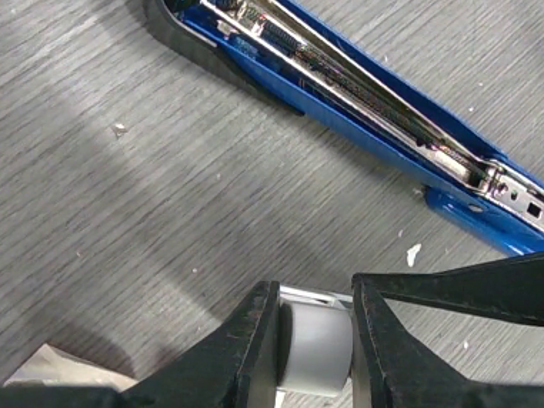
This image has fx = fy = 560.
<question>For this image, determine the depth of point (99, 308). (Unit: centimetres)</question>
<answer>18 cm or so.</answer>
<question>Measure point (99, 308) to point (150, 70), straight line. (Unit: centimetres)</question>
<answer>Looks like 8 cm.</answer>
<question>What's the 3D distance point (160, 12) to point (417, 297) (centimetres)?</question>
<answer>Looks like 11 cm.</answer>
